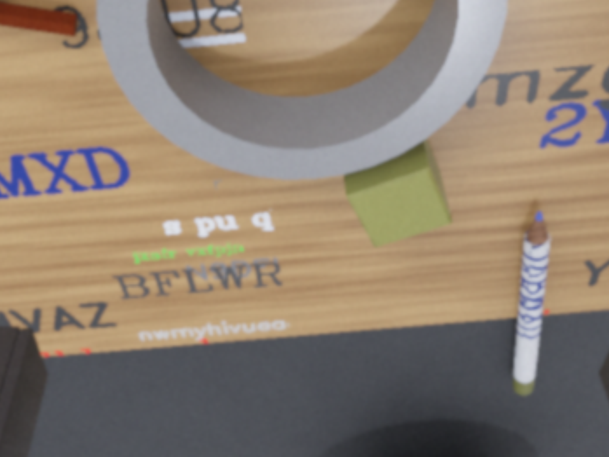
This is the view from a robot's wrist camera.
depth at the pen at pixel 531,304: 302 mm
the block at pixel 400,196 camera depth: 230 mm
camera-nearest of the spot at pixel 365,302 and the spot at pixel 75,140: The spot at pixel 75,140
depth reading for the spot at pixel 386,375: 353 mm
